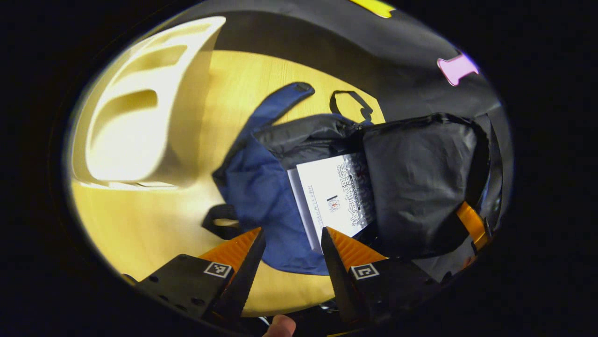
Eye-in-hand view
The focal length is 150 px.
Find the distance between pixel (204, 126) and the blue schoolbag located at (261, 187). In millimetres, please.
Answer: 154 mm.
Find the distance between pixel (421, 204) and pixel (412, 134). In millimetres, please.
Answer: 115 mm.
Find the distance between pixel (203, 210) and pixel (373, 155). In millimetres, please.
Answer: 274 mm.
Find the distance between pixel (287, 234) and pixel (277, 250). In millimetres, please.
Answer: 34 mm.
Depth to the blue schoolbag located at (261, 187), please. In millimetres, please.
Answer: 201 mm.
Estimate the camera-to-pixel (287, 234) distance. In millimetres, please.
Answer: 205 mm.
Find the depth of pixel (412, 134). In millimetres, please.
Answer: 153 mm.
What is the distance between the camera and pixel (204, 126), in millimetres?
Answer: 203 mm.
